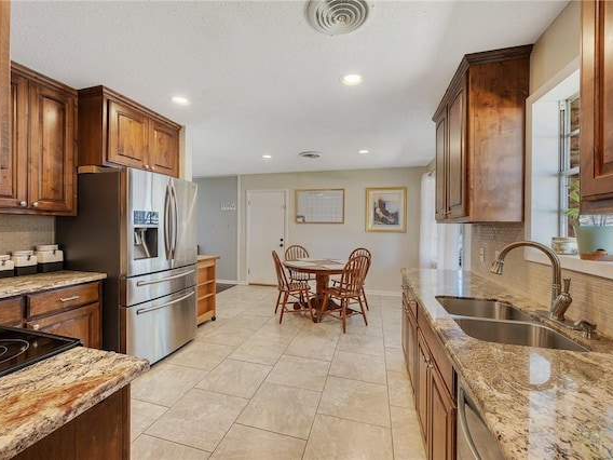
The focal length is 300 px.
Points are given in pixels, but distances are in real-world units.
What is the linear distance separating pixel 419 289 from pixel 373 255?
3.47m

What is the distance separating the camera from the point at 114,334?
2296 millimetres

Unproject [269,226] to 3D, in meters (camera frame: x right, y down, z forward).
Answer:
(-0.76, -0.08, 6.01)

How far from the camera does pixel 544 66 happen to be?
5.55ft

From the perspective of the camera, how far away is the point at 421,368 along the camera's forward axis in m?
1.72

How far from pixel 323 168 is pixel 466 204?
12.5 ft

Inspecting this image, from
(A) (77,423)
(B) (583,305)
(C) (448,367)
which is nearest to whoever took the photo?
(A) (77,423)

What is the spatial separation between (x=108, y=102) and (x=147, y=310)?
174 cm

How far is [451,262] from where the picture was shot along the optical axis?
3902mm

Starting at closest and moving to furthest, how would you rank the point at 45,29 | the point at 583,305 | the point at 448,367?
the point at 448,367 < the point at 583,305 < the point at 45,29

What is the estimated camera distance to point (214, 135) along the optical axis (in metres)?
3.48

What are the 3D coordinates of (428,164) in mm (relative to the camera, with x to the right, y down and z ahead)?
(2039, -1092, 5057)

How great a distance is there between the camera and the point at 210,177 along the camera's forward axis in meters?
6.31

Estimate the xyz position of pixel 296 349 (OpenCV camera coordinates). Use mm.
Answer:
(-109, 1209, 3022)

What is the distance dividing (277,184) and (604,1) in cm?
535

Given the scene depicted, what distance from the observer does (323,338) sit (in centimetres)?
333

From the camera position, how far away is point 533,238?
5.85 feet

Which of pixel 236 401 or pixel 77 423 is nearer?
pixel 77 423

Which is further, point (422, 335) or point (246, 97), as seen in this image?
point (246, 97)

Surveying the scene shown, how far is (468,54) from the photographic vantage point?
1.85 meters

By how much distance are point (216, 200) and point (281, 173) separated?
154 cm

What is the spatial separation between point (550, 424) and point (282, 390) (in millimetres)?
1947

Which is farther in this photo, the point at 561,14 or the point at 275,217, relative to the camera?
the point at 275,217
